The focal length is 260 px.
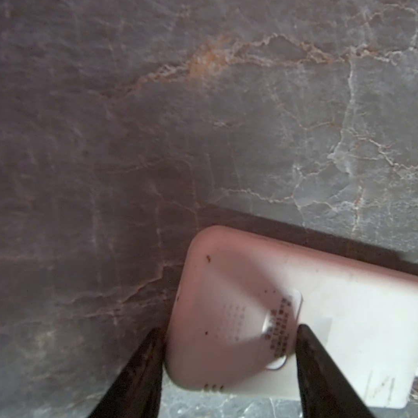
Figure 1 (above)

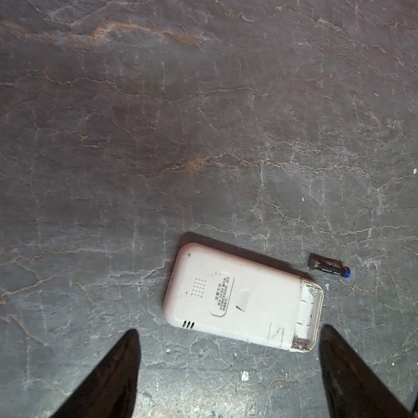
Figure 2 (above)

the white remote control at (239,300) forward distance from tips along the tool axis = 8.0 cm
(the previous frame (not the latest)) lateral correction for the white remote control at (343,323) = right
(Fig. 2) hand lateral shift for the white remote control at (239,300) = 0.9 cm to the right
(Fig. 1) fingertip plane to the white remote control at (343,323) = 0.8 cm
